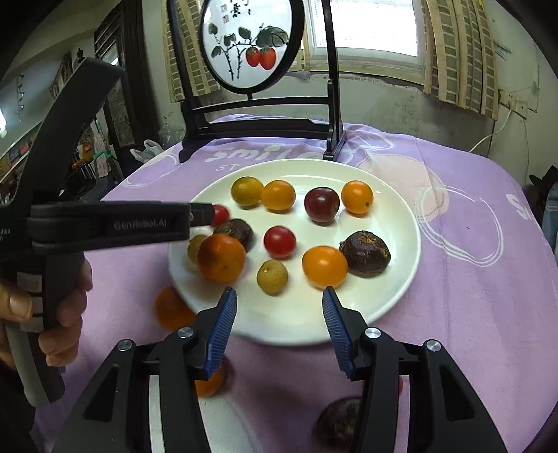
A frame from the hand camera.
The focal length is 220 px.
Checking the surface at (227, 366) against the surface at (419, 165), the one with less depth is the surface at (227, 366).
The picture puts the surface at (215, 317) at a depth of nine centimetres.
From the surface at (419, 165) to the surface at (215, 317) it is thirty-six centimetres.
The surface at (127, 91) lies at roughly eighty-eight centimetres from the camera.
